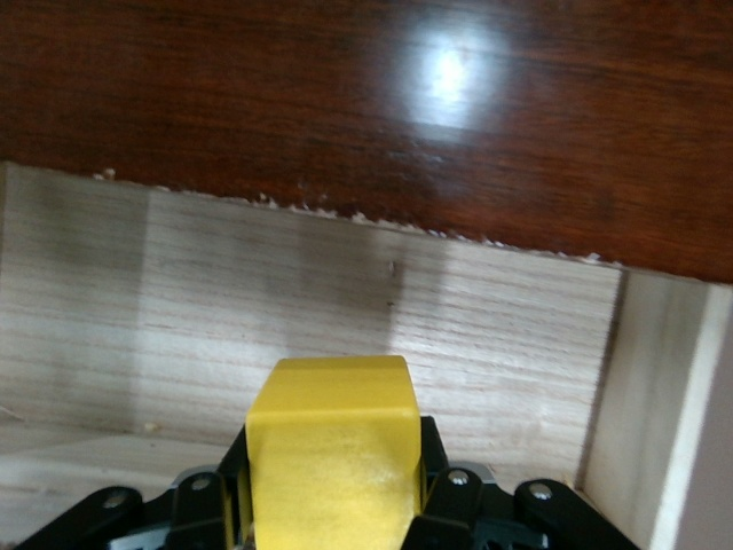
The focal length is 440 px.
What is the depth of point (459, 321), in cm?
22.5
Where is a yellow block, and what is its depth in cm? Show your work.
Position in the image: (332, 423)
Edges: (249, 453), (419, 453)
Span in the image = 419 - 249 = 170 px
Physical span ~ 4.9 cm
Depth = focal length * physical span / span in the image = 440 * 4.9 / 170 = 12.7 cm
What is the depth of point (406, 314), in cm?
22.4
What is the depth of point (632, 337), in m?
0.212
